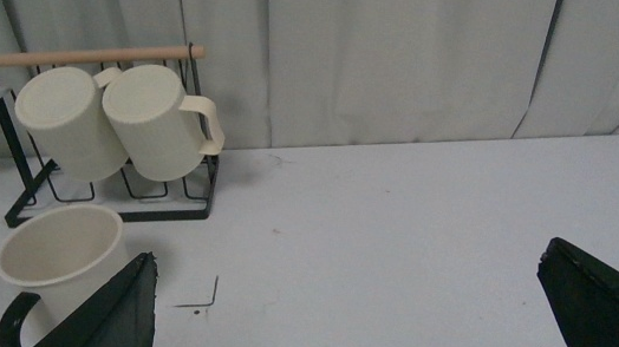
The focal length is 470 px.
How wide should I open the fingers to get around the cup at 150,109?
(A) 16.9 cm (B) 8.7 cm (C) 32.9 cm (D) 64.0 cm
B
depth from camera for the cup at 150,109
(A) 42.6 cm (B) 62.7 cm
A
